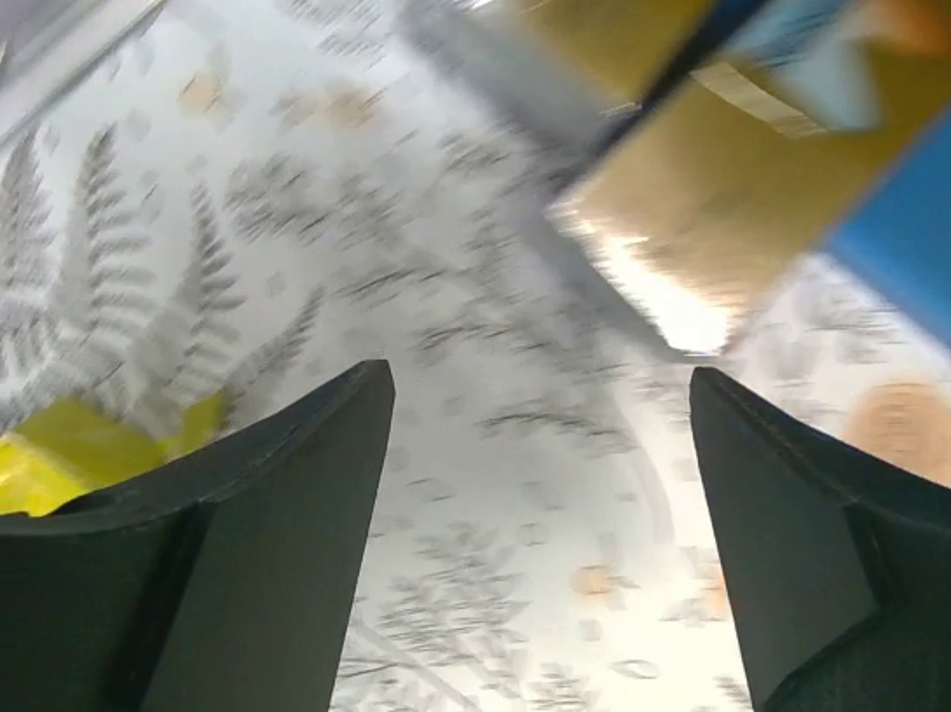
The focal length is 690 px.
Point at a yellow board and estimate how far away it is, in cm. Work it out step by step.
Pixel: (901, 18)
Edge pixels: (754, 20), (894, 161)
Size in the image = sqrt((894 - 754)^2 + (161 - 20)^2) = 199 px
Actual size: about 4.5 cm
Depth = focal length * actual size / size in the image = 690 * 4.5 / 199 = 15.6 cm
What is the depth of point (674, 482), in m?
0.201
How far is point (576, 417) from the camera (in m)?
0.199
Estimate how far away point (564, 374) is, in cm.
19.9
